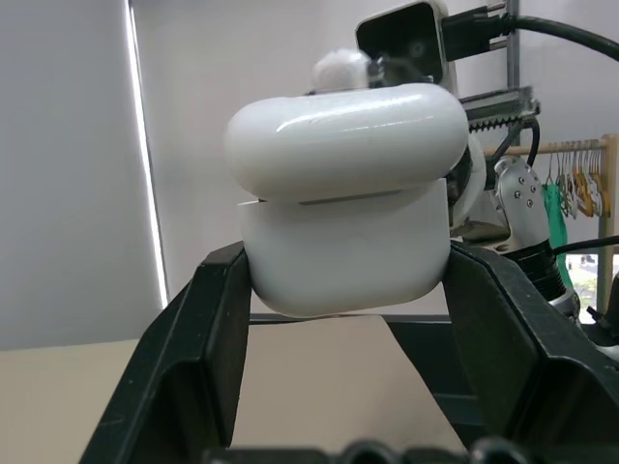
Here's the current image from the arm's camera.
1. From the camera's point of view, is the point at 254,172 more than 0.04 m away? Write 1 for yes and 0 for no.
1
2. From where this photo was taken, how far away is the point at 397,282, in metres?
Roughly 0.091 m
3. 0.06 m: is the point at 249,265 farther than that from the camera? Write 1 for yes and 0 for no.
1
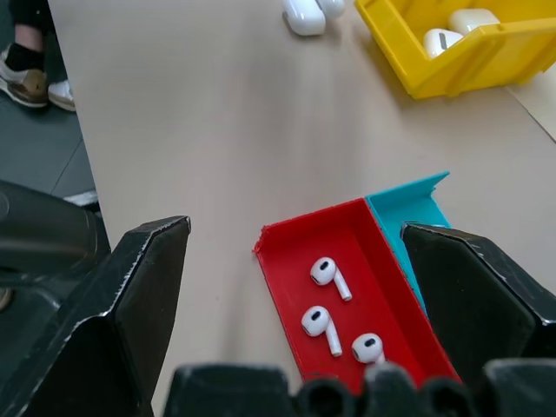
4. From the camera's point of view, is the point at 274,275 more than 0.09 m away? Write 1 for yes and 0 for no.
1
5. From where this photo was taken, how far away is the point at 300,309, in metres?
Roughly 0.212 m
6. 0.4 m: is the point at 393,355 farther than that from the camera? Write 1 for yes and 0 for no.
0
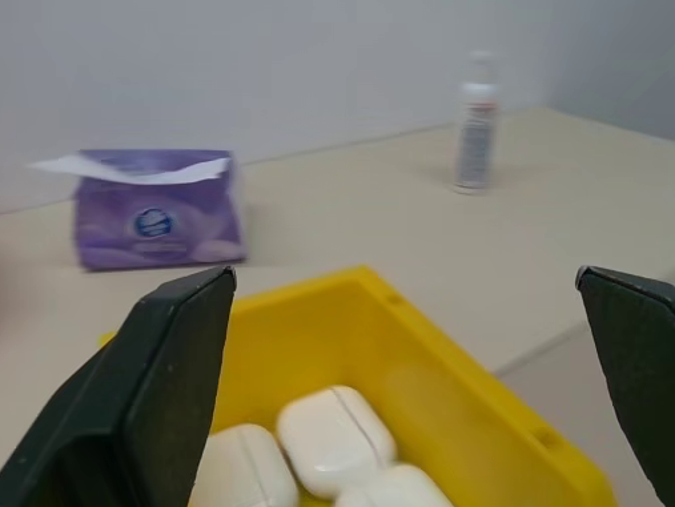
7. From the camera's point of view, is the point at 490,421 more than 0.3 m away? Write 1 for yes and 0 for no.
0
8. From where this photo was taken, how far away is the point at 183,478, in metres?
Roughly 0.073 m
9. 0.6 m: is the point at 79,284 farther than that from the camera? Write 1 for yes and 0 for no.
0
